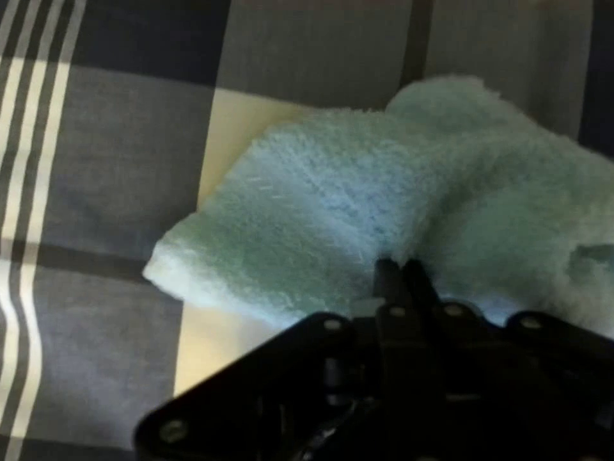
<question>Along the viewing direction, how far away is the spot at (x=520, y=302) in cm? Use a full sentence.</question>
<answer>From the viewpoint of this photo, the spot at (x=520, y=302) is 14.6 cm away.</answer>
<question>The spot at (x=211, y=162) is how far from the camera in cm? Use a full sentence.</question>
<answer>In camera coordinates, the spot at (x=211, y=162) has a depth of 18.7 cm.</answer>
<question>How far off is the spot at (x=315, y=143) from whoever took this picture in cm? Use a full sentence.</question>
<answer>The distance between the lens and the spot at (x=315, y=143) is 17.0 cm.</answer>
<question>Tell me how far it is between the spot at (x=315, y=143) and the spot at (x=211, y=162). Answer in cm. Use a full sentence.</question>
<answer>The real-world distance between the spot at (x=315, y=143) and the spot at (x=211, y=162) is approximately 4.4 cm.</answer>
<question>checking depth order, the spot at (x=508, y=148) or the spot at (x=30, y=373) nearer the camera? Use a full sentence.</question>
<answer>Looking at the spot at (x=508, y=148) and the spot at (x=30, y=373), the camera sits closer to the spot at (x=508, y=148).</answer>
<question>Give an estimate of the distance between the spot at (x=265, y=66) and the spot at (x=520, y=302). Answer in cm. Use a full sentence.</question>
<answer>In the real scene, the spot at (x=265, y=66) and the spot at (x=520, y=302) are separated by 12.9 cm, point to point.</answer>
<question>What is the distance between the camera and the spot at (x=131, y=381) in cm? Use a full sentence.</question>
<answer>From the viewpoint of this photo, the spot at (x=131, y=381) is 18.8 cm away.</answer>
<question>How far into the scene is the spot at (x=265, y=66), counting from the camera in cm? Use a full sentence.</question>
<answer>From the viewpoint of this photo, the spot at (x=265, y=66) is 18.9 cm away.</answer>
